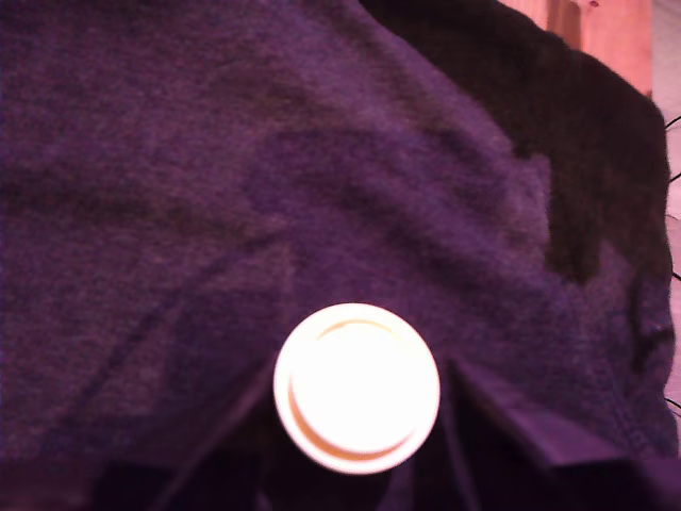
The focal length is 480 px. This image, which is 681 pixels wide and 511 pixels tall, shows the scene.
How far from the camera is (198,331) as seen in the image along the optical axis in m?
0.142

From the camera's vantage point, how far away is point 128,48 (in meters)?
0.171

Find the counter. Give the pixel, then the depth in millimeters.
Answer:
(214, 159), 164 millimeters

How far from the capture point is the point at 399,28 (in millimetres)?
193

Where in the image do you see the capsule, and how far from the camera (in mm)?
(356,388), 101 mm

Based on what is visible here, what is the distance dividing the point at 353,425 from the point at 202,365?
58 mm

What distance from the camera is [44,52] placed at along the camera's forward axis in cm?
16.5

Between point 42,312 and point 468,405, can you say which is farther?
point 42,312

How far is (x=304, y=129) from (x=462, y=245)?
0.069 metres

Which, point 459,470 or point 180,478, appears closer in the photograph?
point 180,478

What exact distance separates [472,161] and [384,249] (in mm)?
51

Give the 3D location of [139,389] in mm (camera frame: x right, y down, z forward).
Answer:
(-56, 35, 132)

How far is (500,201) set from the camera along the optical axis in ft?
0.568

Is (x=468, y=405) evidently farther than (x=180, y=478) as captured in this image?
Yes

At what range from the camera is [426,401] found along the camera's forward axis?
103 millimetres

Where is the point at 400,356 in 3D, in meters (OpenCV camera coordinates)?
(0.012, 0.021, 0.105)

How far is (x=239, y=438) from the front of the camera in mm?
96

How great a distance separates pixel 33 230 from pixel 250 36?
9.9 centimetres

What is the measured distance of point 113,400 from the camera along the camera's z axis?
13.0 centimetres
